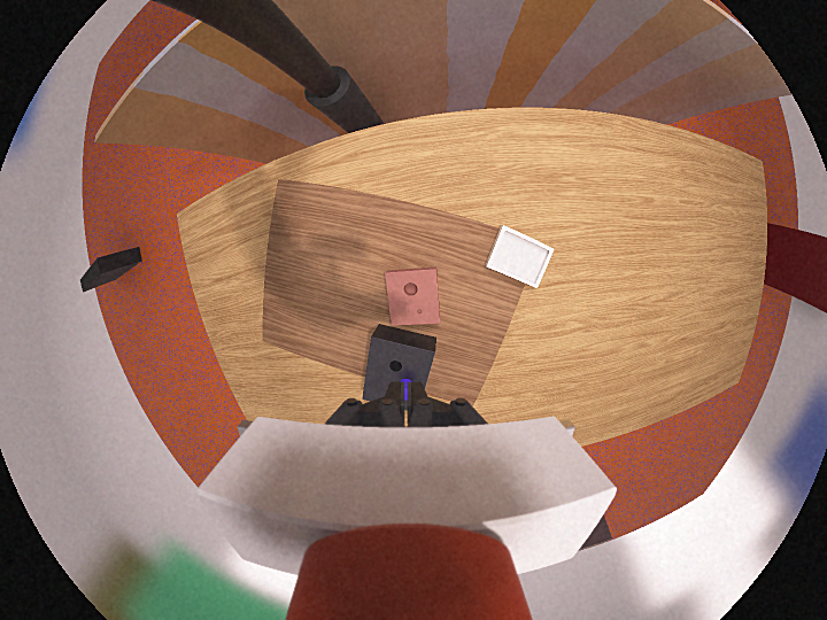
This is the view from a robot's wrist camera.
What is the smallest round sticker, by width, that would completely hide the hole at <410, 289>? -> 2.3 centimetres
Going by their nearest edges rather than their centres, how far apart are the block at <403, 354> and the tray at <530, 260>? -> 15.9 centimetres
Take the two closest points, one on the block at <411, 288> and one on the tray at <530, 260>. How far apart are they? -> 8.4 centimetres
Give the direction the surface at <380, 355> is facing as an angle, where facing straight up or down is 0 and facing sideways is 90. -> 0°
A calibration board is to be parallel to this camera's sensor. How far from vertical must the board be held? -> 70°
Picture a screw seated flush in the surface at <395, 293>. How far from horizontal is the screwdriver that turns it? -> 90°
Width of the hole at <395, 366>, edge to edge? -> 2.2 centimetres
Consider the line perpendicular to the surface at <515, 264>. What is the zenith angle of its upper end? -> 0°
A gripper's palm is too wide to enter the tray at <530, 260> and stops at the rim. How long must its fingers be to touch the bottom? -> 0.9 centimetres
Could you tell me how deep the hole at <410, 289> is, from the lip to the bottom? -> 1.5 centimetres
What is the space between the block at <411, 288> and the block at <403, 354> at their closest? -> 1.2 centimetres
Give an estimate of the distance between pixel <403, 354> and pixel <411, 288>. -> 11.3 centimetres
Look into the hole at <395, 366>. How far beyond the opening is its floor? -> 2.3 centimetres
